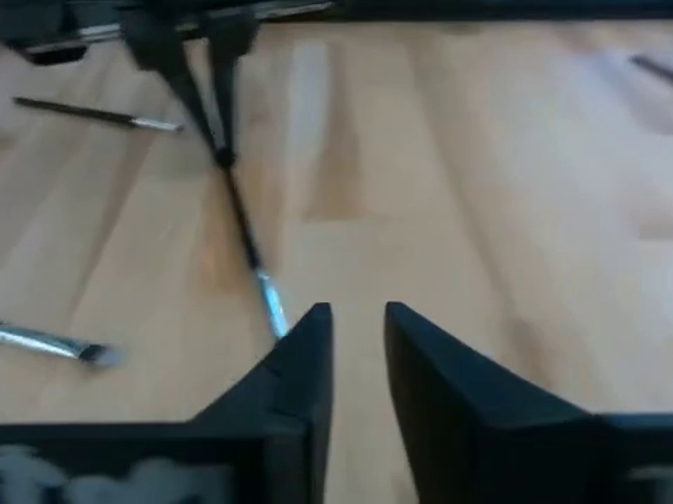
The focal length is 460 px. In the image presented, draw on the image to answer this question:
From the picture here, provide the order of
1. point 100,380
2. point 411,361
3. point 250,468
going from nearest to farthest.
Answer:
point 250,468, point 411,361, point 100,380

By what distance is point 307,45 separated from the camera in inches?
15.49

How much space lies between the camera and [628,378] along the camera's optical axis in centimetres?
18.0

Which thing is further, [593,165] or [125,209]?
[593,165]

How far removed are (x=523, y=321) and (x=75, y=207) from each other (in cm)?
23.4

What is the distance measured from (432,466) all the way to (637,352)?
0.500 ft

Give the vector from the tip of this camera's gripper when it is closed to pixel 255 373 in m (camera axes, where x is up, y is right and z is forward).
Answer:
(-0.001, -0.020, -0.039)

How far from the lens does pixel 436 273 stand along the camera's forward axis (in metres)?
0.215

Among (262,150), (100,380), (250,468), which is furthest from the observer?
(262,150)

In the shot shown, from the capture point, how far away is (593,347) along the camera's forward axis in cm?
18.9

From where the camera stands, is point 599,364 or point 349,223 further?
point 349,223

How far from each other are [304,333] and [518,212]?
0.194 meters

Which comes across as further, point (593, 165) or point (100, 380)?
point (593, 165)

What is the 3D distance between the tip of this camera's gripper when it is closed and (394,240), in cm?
12.5

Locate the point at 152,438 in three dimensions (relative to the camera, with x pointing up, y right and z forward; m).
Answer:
(-0.014, -0.014, 0.034)

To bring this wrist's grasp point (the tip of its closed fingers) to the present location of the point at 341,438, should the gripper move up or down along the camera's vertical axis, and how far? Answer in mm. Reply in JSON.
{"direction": "down", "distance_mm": 48}

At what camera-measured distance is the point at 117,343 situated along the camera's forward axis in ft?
0.611

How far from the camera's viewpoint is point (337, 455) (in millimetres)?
158

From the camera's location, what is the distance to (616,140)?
0.295 metres

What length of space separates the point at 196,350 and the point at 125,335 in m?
0.032

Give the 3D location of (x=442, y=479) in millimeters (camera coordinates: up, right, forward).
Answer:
(-37, 17, 74)

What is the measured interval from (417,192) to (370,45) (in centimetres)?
20.1

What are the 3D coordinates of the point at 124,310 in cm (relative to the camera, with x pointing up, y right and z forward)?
(-2.6, -9.3, 19.8)

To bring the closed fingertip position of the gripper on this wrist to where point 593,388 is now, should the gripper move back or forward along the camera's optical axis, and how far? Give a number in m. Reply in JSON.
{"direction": "forward", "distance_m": 0.067}

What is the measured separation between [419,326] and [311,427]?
36 mm

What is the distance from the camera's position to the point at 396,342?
0.311 ft

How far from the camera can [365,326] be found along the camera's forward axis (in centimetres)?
19.5
